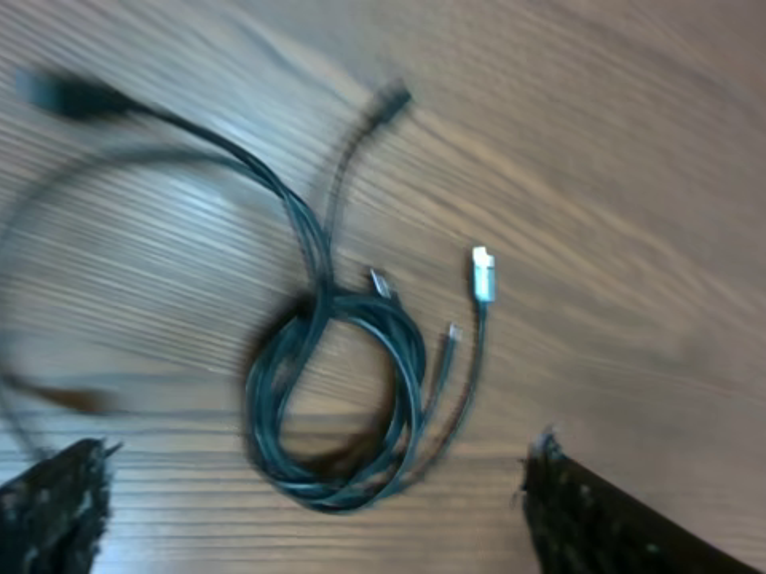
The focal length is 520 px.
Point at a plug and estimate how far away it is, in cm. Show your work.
Location: (78, 98)
Edges: (72, 120), (79, 77)
Size in pixels = √((79 - 72)² + (120 - 77)²) = 44 px
Physical size ≈ 1.8 cm
Depth = focal length · physical size / size in pixels = 520 · 1.8 / 44 = 21.3 cm
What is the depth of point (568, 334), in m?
0.340
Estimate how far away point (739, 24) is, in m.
0.361
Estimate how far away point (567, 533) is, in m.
0.081
